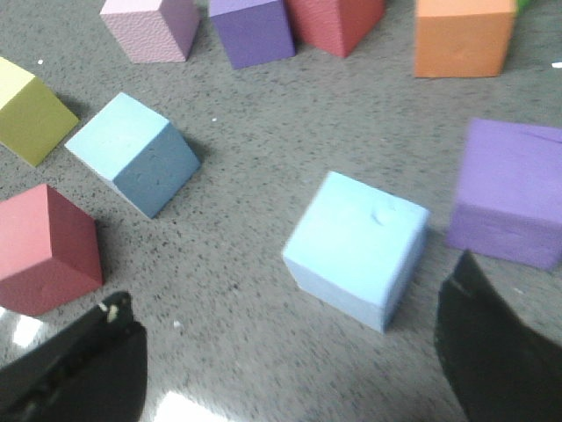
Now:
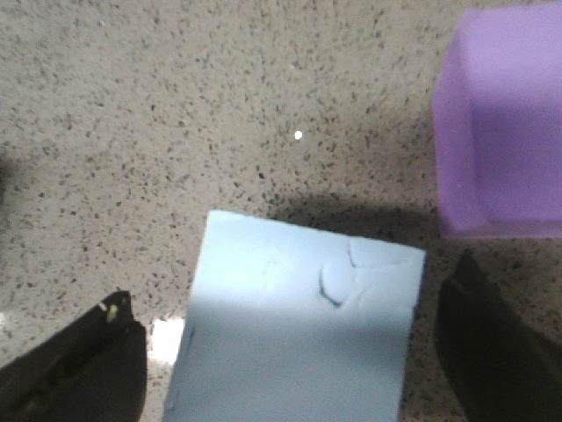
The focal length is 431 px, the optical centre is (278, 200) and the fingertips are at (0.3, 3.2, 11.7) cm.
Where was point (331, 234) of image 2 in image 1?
[384, 193]
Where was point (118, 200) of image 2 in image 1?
[265, 182]
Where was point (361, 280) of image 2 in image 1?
[393, 215]
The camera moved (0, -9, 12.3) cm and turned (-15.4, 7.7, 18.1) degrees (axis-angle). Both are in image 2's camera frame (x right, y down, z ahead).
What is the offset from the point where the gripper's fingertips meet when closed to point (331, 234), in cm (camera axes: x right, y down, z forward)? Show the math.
In image 1: (384, 193)
Lens distortion: small
With the camera's turn undone = (384, 193) rotated by (15.4, -7.7, -18.1) degrees = (302, 52)
Parallax in y = 52 − 234 = -182 px
Pixels from centre = 52 − 200 = -148 px
Depth = (focal length × move down − pixels from centre × move ahead) / parallax = (431 × (-9) − (-148) × 12.3) / (-182) = (-3879 − (-1820.4)) / (-182) = -2058.6 / (-182) = 11.3 cm
Right of the camera = (x − centre x) × depth / focal length = (331 − 278) × 11.3 / 431 = 1.4 cm
Down from the camera = (y − centre y) × depth / focal length = (234 − 200) × 11.3 / 431 = 0.9 cm
Offset = (right, down, depth) − fingertips = (1.4, 0.9, 11.3) − (0.3, 3.2, 11.7) = (1.1, -2.3, -0.4) cm
Between the fingers? no
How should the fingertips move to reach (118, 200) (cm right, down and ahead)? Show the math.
In image 1: (265, 182)
Lens distortion: small
With the camera's turn undone = (265, 182) rotated by (15.4, -7.7, -18.1) degrees = (181, 77)
Parallax in y = 77 − 200 = -123 px
Pixels from centre = 77 − 200 = -123 px
Depth = (focal length × move down − pixels from centre × move ahead) / parallax = (431 × (-9) − (-123) × 12.3) / (-123) = (-3879 − (-1512.9)) / (-123) = -2366.1 / (-123) = 19.2 cm
Right of the camera = (x − centre x) × depth / focal length = (118 − 278) × 19.2 / 431 = -7.1 cm
Down from the camera = (y − centre y) × depth / focal length = (200 − 200) × 19.2 / 431 = 0.0 cm
Offset = (right, down, depth) − fingertips = (-7.1, 0.0, 19.2) − (0.3, 3.2, 11.7) = (-7.4, -3.2, 7.5) cm
Between the fingers? no
